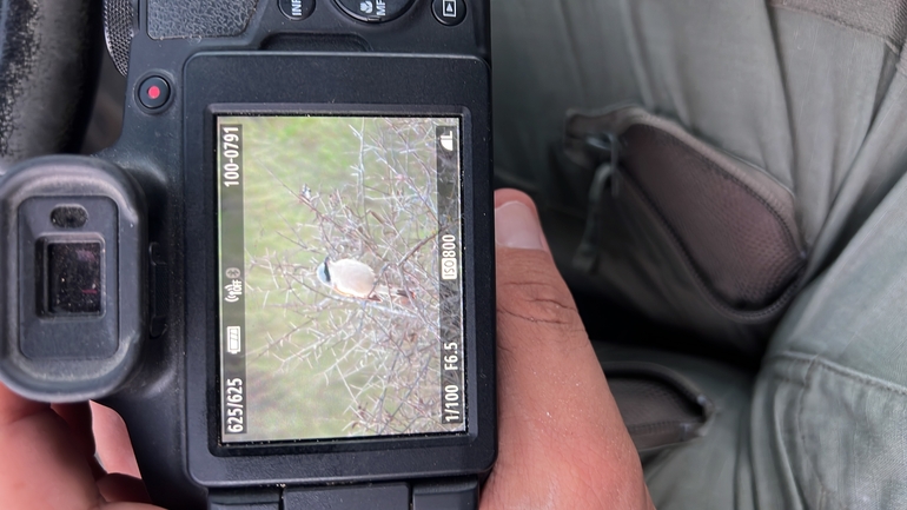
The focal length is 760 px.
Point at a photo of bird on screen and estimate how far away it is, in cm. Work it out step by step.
Position in the image: (342, 275)
Edges: (342, 117), (344, 435)
Size in pixels = sqrt((344 - 342)^2 + (435 - 117)^2) = 318 px
Actual size ≈ 6.0 cm
Depth = focal length * actual size / size in pixels = 760 * 6.0 / 318 = 14.3 cm
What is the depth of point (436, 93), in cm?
14.5
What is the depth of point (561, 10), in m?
0.202
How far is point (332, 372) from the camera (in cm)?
14.4
